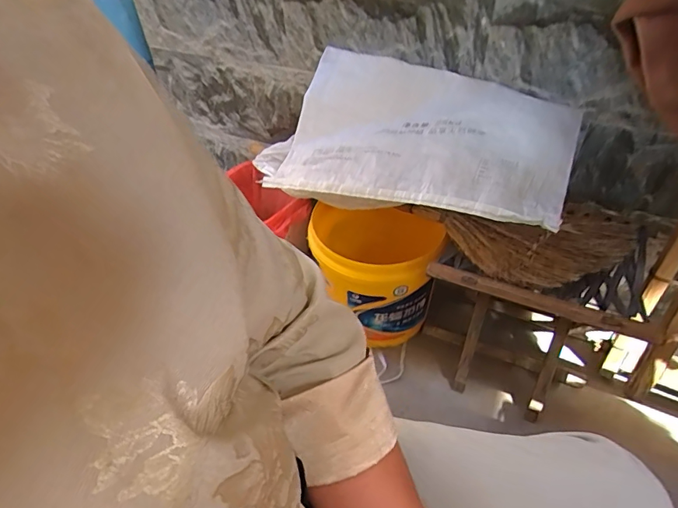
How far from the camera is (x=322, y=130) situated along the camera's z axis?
867 mm

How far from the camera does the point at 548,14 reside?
715 mm

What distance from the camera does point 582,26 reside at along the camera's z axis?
2.367ft

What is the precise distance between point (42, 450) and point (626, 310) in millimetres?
690

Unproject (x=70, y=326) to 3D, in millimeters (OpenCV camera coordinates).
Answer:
(-76, 21, 128)

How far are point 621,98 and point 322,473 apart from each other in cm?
80.3

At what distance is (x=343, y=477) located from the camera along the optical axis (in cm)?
28.6

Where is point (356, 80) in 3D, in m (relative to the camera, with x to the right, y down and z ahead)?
(0.035, -0.354, 0.921)

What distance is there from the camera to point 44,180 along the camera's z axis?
0.131 metres

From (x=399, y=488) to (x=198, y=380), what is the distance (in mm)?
194

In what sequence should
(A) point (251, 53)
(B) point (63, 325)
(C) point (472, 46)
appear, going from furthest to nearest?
(A) point (251, 53), (C) point (472, 46), (B) point (63, 325)

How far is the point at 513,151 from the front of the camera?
0.689m

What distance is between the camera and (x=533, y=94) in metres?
0.783

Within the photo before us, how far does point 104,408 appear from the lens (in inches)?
4.87

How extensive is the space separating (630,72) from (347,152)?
0.454 metres

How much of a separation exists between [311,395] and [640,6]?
24.11 inches

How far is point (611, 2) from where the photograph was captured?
0.679 m

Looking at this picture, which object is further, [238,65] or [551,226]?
[238,65]

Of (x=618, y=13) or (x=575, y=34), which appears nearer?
(x=618, y=13)

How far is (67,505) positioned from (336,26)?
2.993 ft

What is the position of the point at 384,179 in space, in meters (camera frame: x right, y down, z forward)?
(0.070, -0.115, 0.692)

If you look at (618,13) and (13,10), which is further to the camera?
(618,13)

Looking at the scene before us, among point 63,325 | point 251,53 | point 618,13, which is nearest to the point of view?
point 63,325
